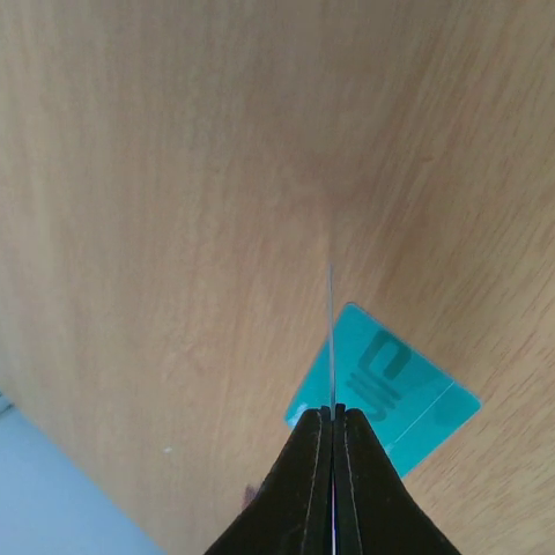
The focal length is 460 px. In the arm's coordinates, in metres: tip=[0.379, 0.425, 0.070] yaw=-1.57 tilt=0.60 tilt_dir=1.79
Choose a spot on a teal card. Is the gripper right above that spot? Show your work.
Teal card: at (415, 405)
Spot straight below the gripper: (438, 303)
Gap right in the picture ≈ -0.002 m
Gap up in the picture ≈ -0.043 m
Picture right, in the arm's axes = (cos(yaw), sin(yaw)) = (cos(-1.57), sin(-1.57)) = (0.001, -1.000)
Picture up, in the arm's axes = (-sin(yaw), cos(yaw)) = (1.000, 0.001)
Move = gap right × picture right + gap up × picture up = -0.002 × (0.001, -1.000) + (-0.043) × (1.000, 0.001) = (-0.043, 0.002) m
Target = tip + move = (0.379, 0.425) + (-0.043, 0.002) = (0.336, 0.427) m
Distance to move = √((-0.043)² + 0.002²) = 0.043 m
Lined up (within 0.02 m)? 0.043 ≥ 0.02, so no
